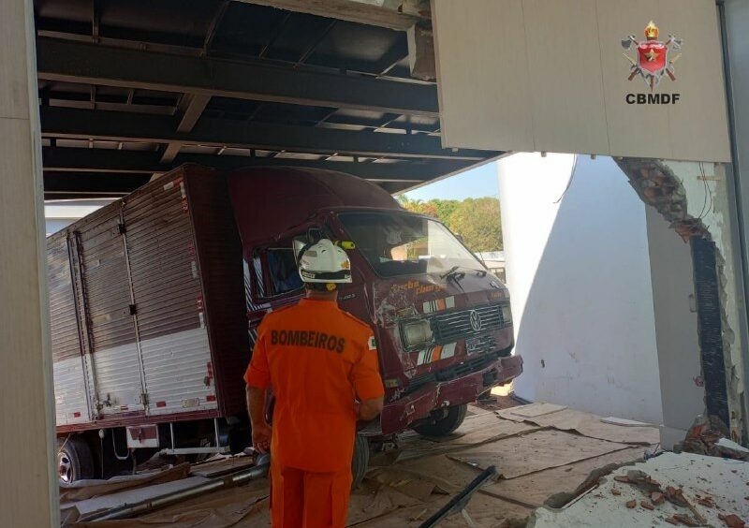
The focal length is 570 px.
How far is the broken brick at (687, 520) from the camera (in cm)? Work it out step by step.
Endpoints: (673, 514), (701, 526)
True size: about 18.2 cm
Apparent size = sqrt((701 - 673)^2 + (526 - 514)^2) = 30 px
Depth = focal length * true size / apparent size = 570 * 18.2 / 30 = 345.8 cm
